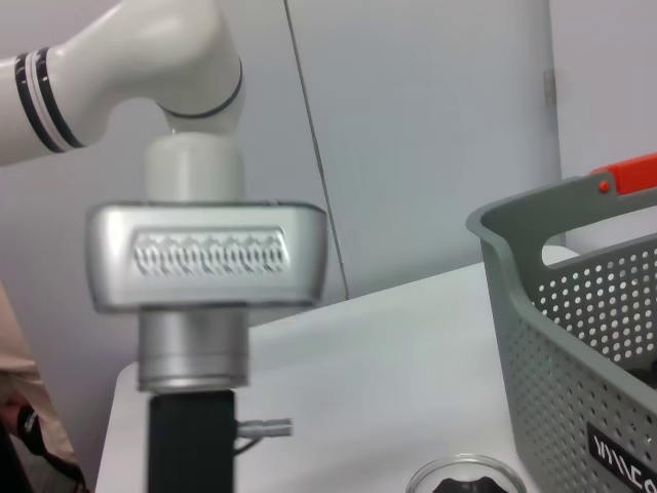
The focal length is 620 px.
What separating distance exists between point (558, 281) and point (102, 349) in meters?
0.550

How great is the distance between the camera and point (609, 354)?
0.504 meters

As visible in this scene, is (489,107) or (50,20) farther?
(489,107)

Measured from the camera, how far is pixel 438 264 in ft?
2.781

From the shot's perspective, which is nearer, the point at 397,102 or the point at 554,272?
the point at 554,272

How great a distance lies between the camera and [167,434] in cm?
30.2

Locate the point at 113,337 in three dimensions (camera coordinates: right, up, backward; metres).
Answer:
(-0.271, -0.107, -0.766)

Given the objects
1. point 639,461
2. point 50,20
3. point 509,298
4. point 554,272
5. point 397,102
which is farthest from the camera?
point 397,102

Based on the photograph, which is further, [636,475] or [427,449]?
[427,449]

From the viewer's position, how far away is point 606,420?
31.4 centimetres

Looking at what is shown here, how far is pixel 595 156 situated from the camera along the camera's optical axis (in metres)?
0.752

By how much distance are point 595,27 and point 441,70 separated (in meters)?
0.174

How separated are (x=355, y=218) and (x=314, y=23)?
0.789ft

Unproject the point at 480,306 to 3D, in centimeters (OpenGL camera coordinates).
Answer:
(16.3, -6.3, -69.3)

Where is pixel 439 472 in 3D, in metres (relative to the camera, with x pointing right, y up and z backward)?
(0.078, -0.167, -0.468)

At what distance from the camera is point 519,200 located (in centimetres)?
43.8

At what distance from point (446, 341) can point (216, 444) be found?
0.375m

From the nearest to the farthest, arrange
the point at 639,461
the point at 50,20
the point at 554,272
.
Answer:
the point at 639,461 < the point at 554,272 < the point at 50,20

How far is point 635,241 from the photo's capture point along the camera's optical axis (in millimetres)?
482

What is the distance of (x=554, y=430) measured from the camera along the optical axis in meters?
0.373

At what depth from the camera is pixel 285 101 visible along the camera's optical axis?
2.410 feet

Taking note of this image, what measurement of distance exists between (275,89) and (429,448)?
440 millimetres

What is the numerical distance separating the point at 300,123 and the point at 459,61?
20.9 centimetres
